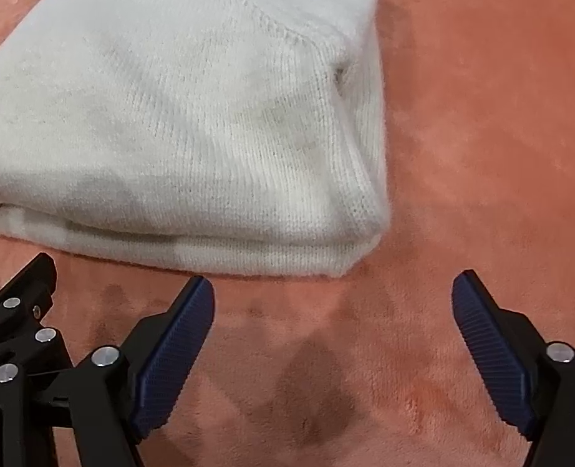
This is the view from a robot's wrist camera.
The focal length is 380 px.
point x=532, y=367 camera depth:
6.8 centimetres
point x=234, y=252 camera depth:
16.4 centimetres
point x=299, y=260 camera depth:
16.3 centimetres
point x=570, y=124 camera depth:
19.3 centimetres
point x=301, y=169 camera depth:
15.2 centimetres
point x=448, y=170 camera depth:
19.0 centimetres
